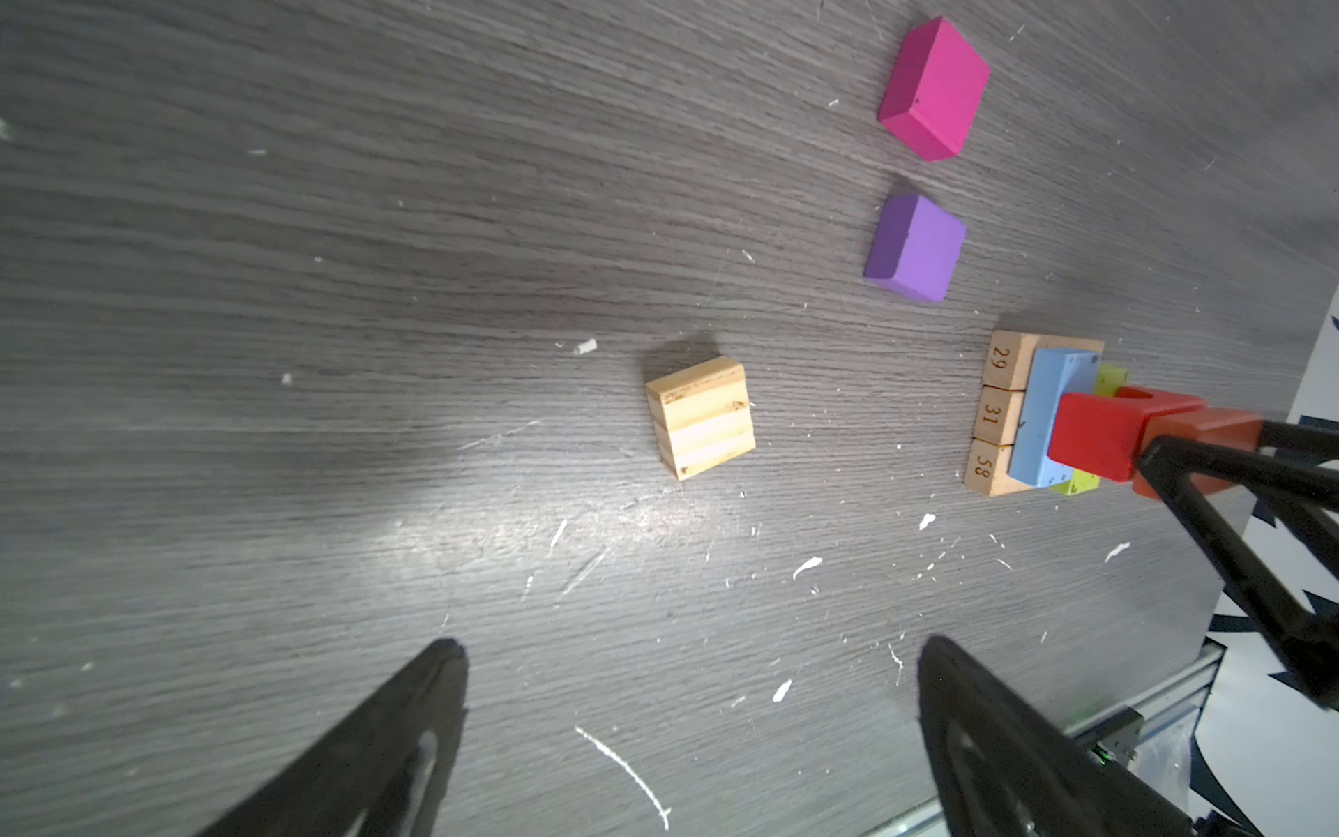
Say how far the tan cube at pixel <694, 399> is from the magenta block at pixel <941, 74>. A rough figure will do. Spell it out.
One hundred thirty-three millimetres

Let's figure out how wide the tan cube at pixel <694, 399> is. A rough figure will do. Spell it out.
Thirty-two millimetres

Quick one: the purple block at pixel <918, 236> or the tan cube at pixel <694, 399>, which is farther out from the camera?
The purple block

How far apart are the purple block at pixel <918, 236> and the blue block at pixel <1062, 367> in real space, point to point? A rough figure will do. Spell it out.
One hundred two millimetres

